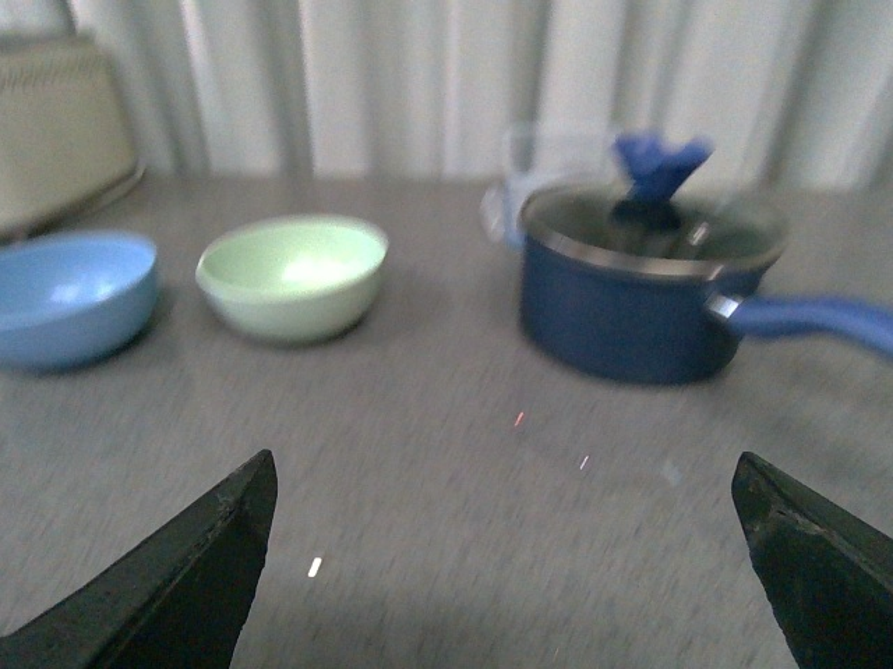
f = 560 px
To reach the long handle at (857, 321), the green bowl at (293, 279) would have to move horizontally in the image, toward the right.
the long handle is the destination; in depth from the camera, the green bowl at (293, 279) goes closer
